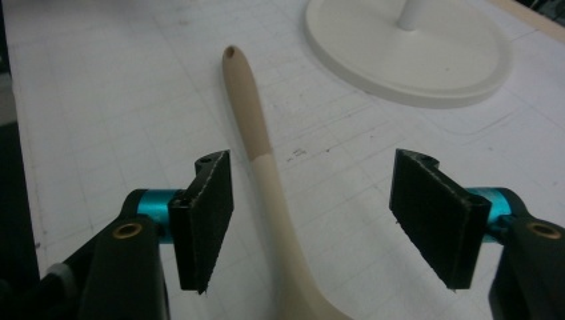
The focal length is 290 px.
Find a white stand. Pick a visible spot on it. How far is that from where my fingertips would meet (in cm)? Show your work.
Where the fingertips would meet: pixel (305, 176), depth: about 11.2 cm
White stand: pixel (427, 58), depth: about 26.5 cm
Forward = object depth - fingertip depth = 26.5 - 11.2 = 15.3 cm
Right of the fingertips: about 12.4 cm
Down from the fingertips: about -10.0 cm
Straight-line distance = sqrt(forward^2 + right^2 + down^2) = sqrt(15.3^2 + 12.4^2 + (-10.0)^2) = 22.1 cm
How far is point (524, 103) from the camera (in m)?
0.255
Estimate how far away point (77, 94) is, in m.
0.223
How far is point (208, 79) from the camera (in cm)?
24.2
